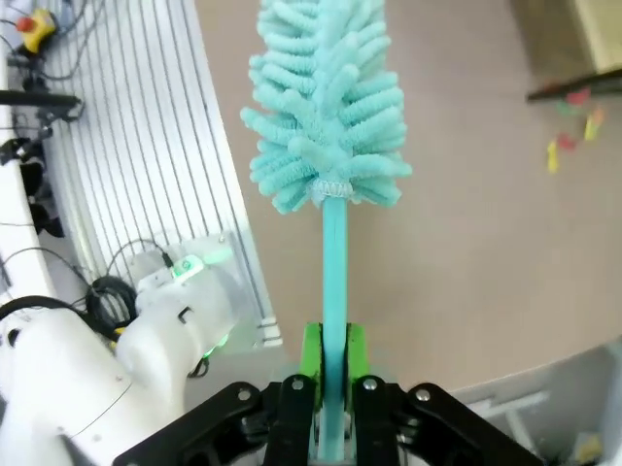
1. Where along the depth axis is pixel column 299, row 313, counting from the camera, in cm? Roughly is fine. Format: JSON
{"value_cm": 48}
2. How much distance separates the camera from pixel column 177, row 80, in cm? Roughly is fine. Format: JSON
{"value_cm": 56}
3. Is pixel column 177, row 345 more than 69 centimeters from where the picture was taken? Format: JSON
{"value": false}
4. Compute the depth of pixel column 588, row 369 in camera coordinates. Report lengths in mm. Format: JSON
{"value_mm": 1341}
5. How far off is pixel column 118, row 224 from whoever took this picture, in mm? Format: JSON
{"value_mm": 644}
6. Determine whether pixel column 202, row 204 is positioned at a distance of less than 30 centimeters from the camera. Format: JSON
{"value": false}
